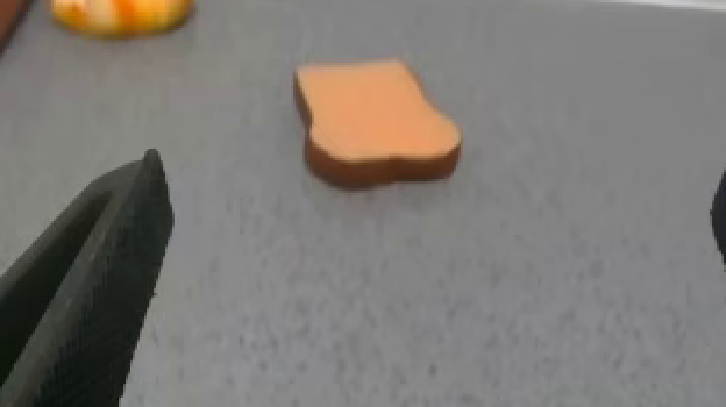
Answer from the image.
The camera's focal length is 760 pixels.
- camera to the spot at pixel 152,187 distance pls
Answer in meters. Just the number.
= 0.117
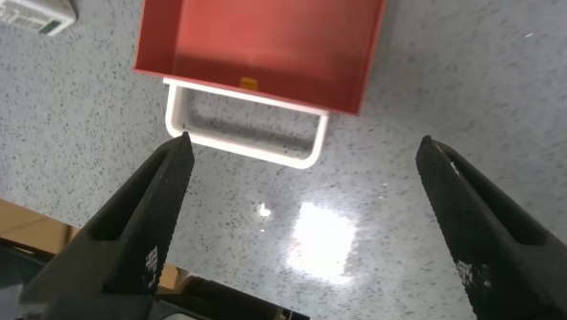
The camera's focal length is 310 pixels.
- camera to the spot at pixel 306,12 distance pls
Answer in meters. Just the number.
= 0.292
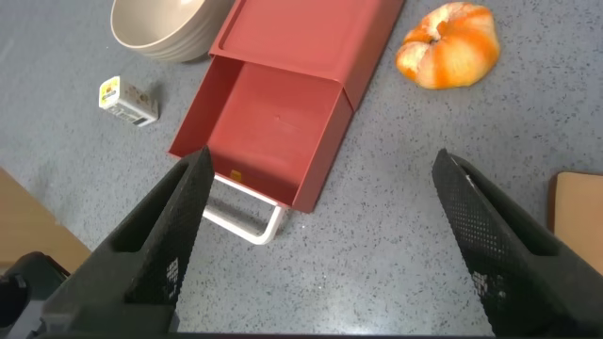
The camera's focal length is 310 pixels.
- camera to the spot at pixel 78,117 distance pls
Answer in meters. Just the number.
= 0.601
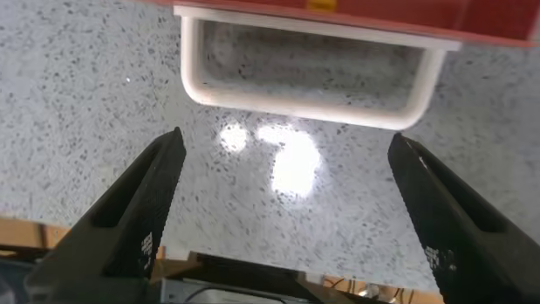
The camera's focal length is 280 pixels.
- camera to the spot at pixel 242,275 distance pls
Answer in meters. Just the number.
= 0.351
